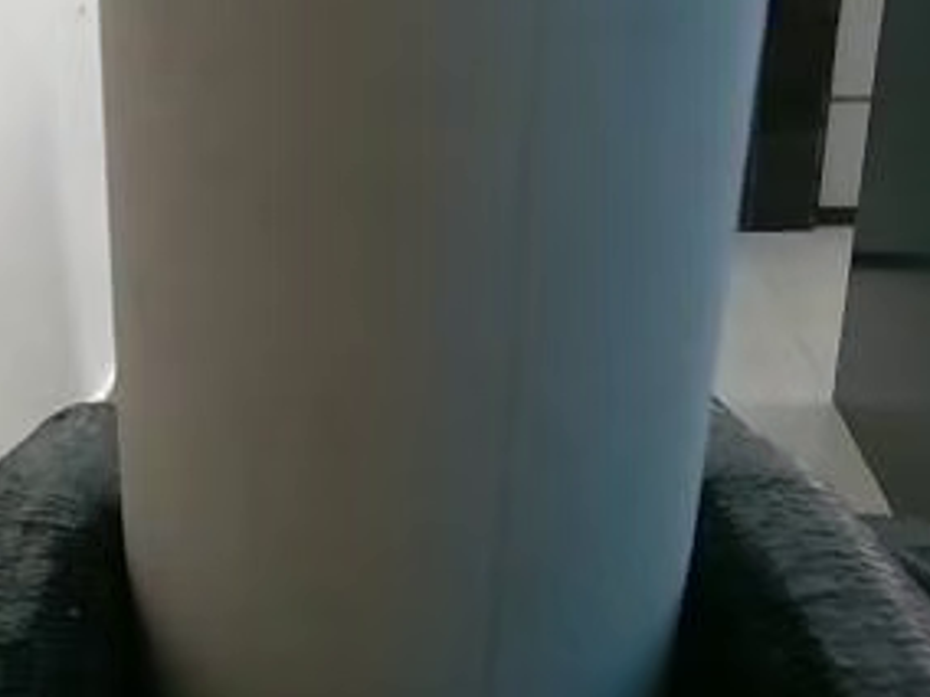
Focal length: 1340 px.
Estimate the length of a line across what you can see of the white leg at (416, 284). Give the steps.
Physical size: about 2.8 cm
Edges: (116, 284), (722, 284)
Size in the image = 722 - 116 = 606 px
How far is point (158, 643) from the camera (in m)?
0.069
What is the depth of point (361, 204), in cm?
5.6
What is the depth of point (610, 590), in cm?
6.3
